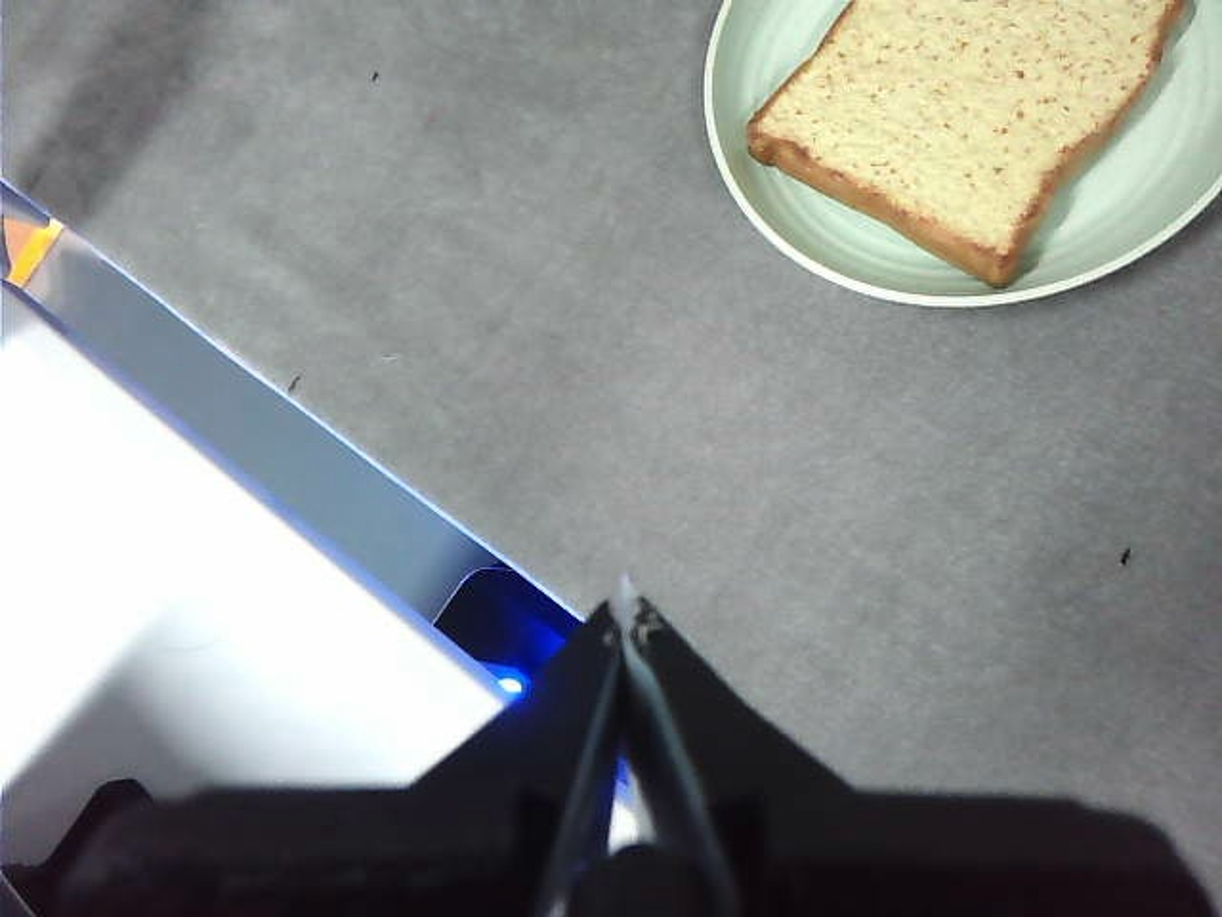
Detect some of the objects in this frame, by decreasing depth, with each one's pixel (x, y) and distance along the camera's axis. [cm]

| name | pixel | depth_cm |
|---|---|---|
| bread slice | [955, 125] | 31.7 |
| green plate | [1163, 167] | 31.2 |

